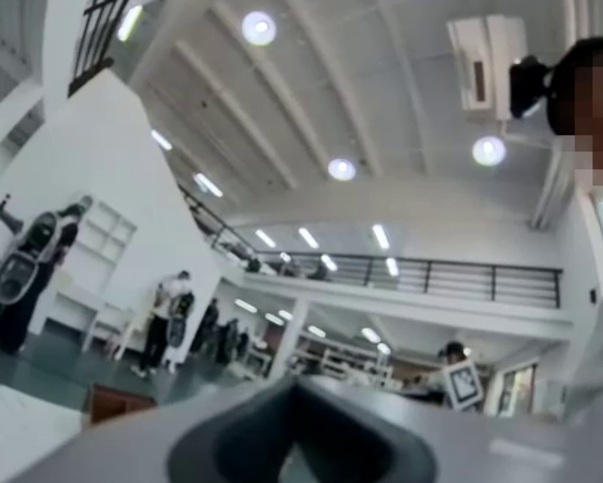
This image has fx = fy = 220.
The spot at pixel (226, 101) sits 5.18 m from the camera.
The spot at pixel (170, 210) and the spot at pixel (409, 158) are 5.46 m apart.
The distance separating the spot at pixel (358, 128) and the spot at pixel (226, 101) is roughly 3.34 m.
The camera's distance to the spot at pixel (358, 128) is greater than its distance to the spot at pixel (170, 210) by 1.52 m.
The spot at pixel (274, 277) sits 5.88 m from the camera.
